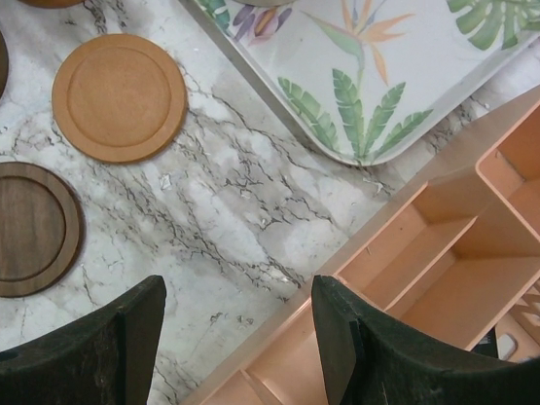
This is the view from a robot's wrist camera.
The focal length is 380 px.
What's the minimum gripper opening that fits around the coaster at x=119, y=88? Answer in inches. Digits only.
3.5
